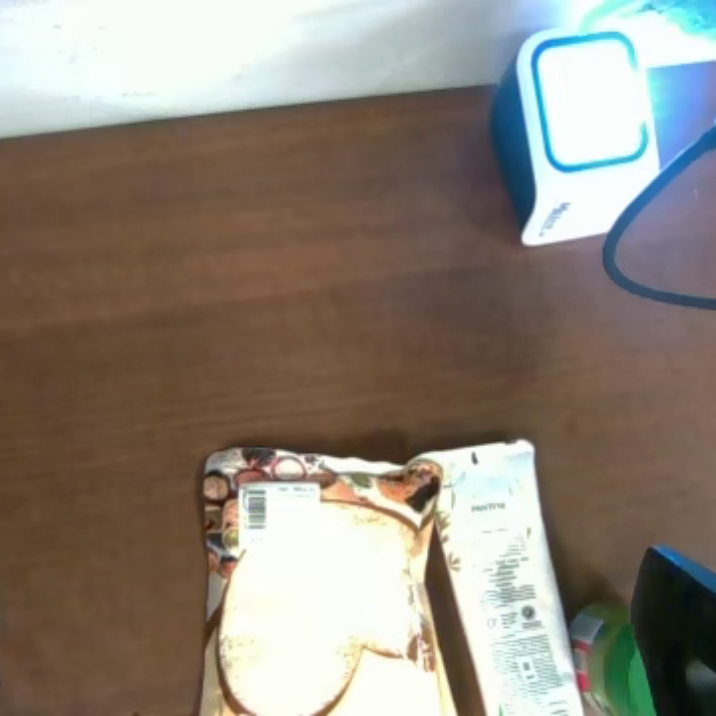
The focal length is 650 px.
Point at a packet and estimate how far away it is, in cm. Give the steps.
Position in the image: (319, 520)
Edge pixels: (209, 581), (422, 581)
Size in pixels = 422 - 209 = 213 px
Real size ≈ 13.0 cm
Depth = focal length × real size / size in pixels = 650 × 13.0 / 213 = 39.7 cm
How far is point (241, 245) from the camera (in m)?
0.46
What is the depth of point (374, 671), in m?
0.37
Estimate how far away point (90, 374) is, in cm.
43.1
